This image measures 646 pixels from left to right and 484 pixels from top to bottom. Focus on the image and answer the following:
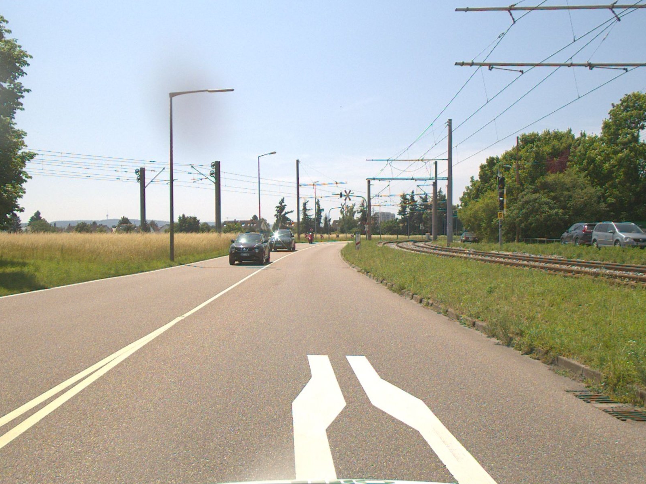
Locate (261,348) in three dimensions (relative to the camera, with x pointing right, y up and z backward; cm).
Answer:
(-88, -143, -919)

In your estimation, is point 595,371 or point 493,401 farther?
point 595,371

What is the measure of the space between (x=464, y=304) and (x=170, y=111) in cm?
2493

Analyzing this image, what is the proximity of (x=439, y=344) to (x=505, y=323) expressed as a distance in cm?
114

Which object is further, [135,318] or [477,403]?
[135,318]

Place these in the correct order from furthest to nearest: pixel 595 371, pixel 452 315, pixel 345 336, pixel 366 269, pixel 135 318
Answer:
pixel 366 269 → pixel 452 315 → pixel 135 318 → pixel 345 336 → pixel 595 371

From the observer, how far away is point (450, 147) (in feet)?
196

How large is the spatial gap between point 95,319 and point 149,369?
16.4 feet

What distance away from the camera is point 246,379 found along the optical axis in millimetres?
7131

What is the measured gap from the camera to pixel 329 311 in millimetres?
13690

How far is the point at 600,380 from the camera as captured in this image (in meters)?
7.25

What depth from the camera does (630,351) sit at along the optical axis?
7436 mm

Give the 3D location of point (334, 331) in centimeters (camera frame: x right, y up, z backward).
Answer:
(20, -142, -1089)

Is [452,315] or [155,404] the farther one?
[452,315]

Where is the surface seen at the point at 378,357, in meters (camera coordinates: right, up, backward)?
(0.73, -1.46, -8.68)

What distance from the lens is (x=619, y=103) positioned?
6310cm

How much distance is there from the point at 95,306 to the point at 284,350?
692 centimetres

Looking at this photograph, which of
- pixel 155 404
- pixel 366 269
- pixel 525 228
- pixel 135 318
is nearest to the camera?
pixel 155 404

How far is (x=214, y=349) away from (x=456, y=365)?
130 inches

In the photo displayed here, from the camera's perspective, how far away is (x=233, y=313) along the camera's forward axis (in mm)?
13349

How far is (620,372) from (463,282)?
27.8 feet

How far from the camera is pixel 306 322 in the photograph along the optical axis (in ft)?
39.4

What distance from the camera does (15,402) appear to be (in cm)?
607
